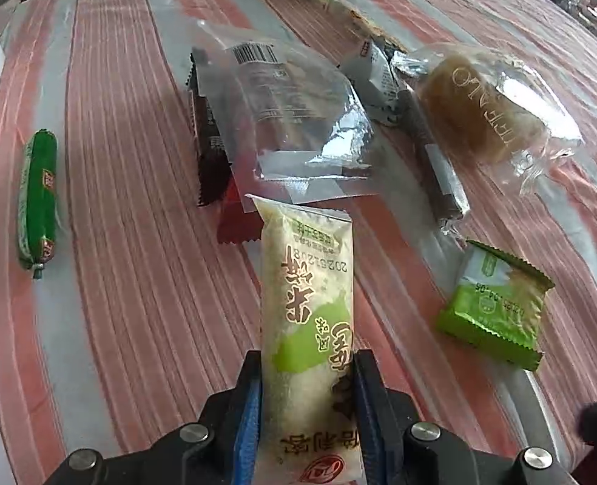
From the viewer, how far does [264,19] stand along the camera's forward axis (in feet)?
0.968

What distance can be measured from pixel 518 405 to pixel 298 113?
0.179m

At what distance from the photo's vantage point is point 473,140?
208 mm

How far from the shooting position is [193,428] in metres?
0.078

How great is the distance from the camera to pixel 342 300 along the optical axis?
0.116 metres

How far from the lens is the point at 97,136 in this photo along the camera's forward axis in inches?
8.32

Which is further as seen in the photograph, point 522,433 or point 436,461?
point 522,433

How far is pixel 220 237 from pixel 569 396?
0.199 metres

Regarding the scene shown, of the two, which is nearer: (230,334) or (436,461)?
(436,461)

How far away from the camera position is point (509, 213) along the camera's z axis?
0.671ft

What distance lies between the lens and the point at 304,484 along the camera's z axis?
0.329ft

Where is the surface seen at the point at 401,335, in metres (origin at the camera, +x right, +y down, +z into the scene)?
(0.047, 0.042, 0.162)

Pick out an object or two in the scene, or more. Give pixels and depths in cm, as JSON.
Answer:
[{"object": "green sausage stick", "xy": [37, 198], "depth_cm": 16.2}, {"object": "bagged bread loaf", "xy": [485, 104], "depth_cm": 18.8}, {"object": "striped tablecloth", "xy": [133, 274], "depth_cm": 16.7}, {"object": "dark slim bar", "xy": [437, 165], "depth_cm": 19.0}, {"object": "long pale rice-cracker packet", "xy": [307, 311], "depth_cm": 10.9}]

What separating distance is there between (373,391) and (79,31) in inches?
15.76

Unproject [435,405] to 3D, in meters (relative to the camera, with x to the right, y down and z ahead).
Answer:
(0.061, 0.071, 0.146)

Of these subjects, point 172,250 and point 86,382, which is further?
point 172,250

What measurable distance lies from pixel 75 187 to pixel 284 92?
0.431ft

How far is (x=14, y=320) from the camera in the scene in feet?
0.488
